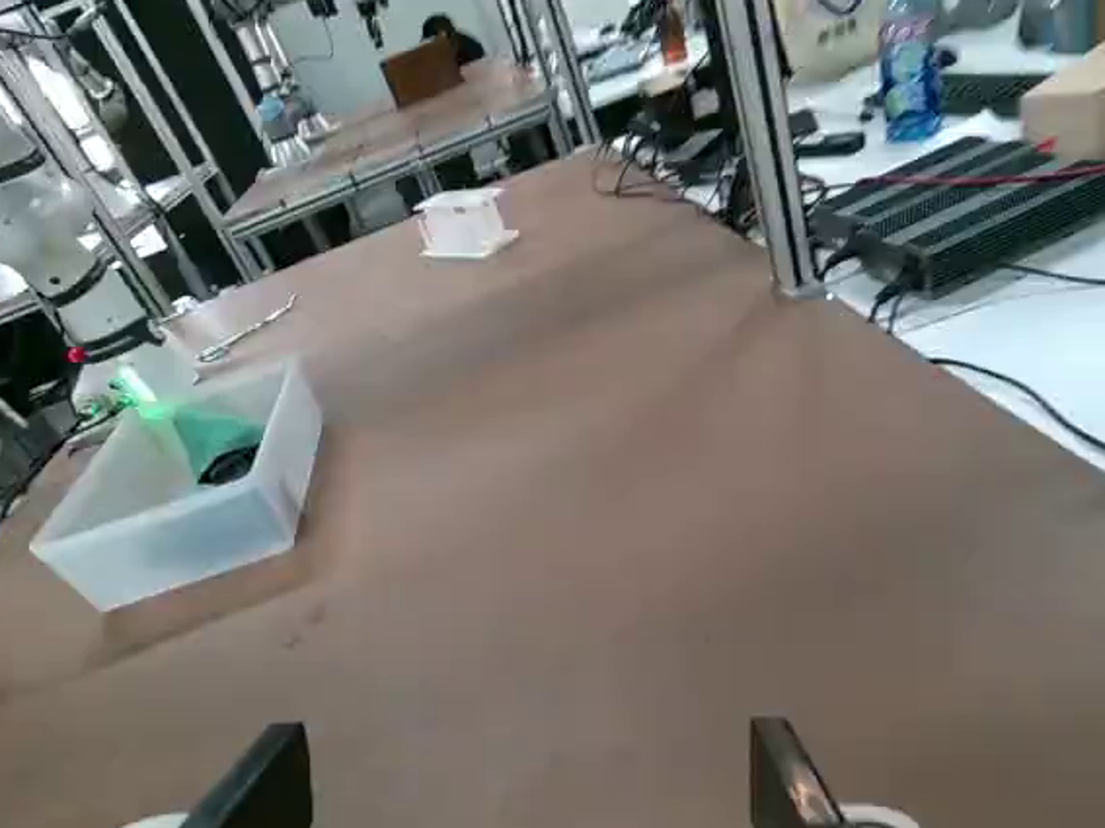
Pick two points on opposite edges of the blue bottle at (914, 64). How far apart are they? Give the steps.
Real size ≈ 7.9 cm
Edges: (881, 64), (936, 64)
Apparent size = 936 − 881 = 55 px
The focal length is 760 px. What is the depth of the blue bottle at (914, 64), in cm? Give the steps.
Distance = focal length × real size ÷ apparent size = 760 × 7.9 ÷ 55 = 109.2 cm
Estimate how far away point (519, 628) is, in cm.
59.1
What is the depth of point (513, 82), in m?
2.983
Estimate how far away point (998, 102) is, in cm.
118.4
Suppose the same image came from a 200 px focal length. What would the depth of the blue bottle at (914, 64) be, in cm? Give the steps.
Distance = focal length × real size ÷ apparent size = 200 × 7.9 ÷ 55 = 28.7 cm
